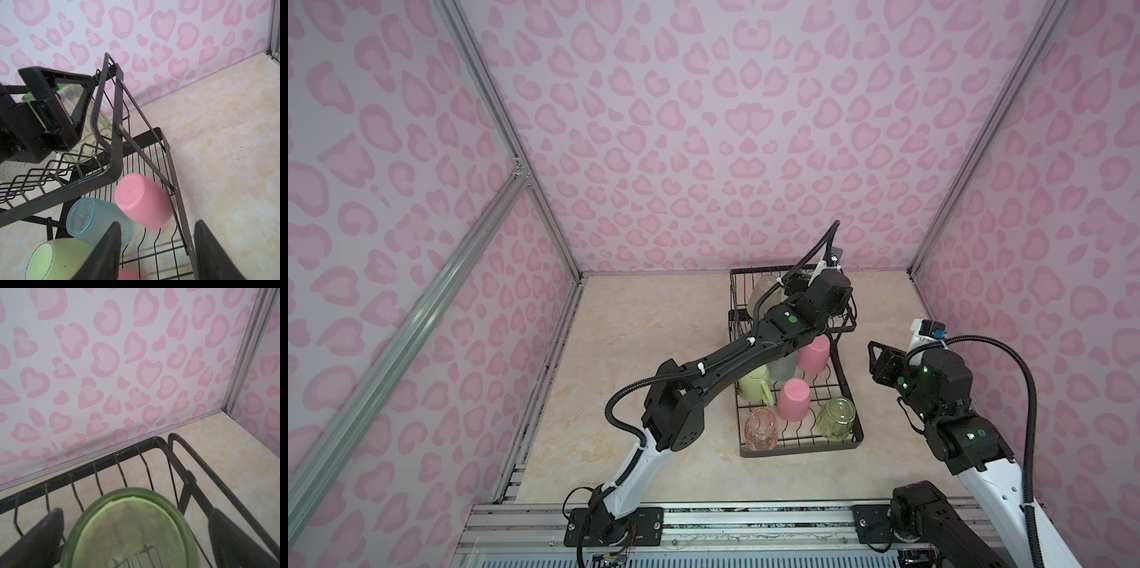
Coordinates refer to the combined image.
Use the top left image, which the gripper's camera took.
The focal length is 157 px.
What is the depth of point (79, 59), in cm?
50.4
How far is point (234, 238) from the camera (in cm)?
27.1
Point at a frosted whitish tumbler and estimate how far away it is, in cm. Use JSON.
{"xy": [5, 169], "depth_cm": 21.6}
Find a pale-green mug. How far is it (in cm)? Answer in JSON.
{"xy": [49, 262], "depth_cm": 24.8}
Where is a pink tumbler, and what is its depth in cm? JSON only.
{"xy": [141, 201], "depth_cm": 24.3}
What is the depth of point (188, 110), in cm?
48.6
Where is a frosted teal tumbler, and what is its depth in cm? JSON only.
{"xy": [90, 218], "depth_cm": 24.9}
